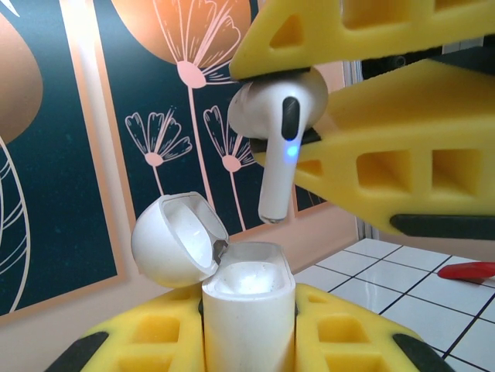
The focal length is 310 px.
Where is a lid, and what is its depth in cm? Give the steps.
Position in the image: (175, 234)
Edges: (157, 199), (198, 282)
Span in the image = sqrt((198 - 157)^2 + (282 - 199)^2) = 93 px
Actual span ≈ 2.3 cm
Distance from the camera = focal length * actual span / span in the image = 310 * 2.3 / 93 = 7.7 cm
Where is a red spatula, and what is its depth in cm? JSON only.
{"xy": [472, 270], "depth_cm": 51.2}
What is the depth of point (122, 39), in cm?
45.5
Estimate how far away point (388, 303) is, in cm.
48.6
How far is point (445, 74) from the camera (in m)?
0.074
